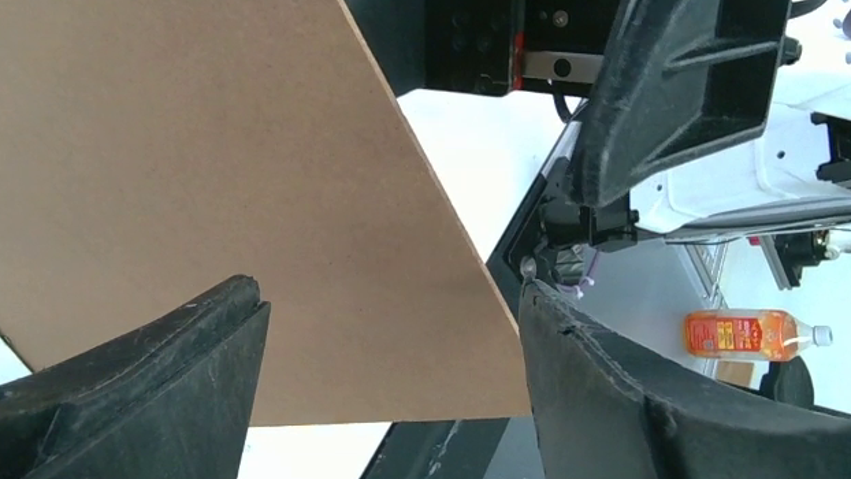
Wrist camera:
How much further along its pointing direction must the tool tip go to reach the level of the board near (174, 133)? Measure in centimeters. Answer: 5.2 centimeters.
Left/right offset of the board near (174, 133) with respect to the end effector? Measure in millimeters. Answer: 67 millimeters to the left.
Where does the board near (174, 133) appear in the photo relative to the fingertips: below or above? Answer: Above.
